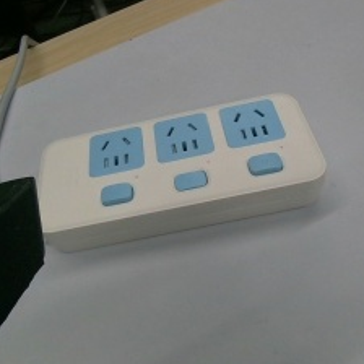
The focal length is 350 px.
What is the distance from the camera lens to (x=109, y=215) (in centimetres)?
19.3

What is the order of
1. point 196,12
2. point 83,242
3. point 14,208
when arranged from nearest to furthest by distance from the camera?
point 14,208 → point 83,242 → point 196,12

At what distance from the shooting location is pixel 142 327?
18.4 cm

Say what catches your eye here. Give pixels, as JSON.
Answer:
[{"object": "cable", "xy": [0, 113]}]

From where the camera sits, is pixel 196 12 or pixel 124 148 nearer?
pixel 124 148

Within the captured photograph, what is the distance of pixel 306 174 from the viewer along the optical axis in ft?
0.612

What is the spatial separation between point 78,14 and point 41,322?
179.0 cm

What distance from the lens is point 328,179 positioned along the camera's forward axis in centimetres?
21.6

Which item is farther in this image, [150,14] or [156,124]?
[150,14]

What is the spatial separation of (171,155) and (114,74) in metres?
0.142

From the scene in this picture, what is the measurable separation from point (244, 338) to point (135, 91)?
0.208 m

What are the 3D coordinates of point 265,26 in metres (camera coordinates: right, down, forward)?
(0.075, -0.140, 0.317)

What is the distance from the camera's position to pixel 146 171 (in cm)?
20.6

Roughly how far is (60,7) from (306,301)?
1923 millimetres

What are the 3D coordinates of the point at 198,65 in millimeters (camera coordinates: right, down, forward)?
(15, -99, 301)

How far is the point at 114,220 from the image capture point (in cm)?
19.2

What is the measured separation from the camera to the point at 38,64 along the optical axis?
1.246 ft

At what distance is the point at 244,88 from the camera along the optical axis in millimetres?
275
